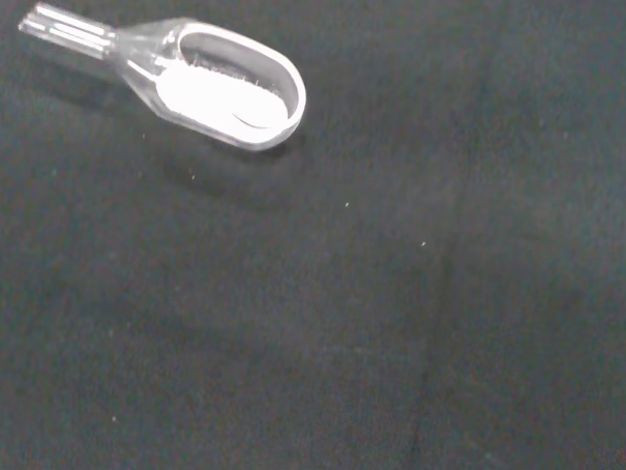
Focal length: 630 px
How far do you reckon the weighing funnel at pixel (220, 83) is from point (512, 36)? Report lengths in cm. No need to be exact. Straight line: 12 centimeters.
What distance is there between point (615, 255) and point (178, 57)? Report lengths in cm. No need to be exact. It comes to 17 centimeters.
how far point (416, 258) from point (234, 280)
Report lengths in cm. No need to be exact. Roughly 6 centimeters in a straight line.
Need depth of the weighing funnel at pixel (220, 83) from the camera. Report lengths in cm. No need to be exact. It's roughly 23 centimeters from the lens.
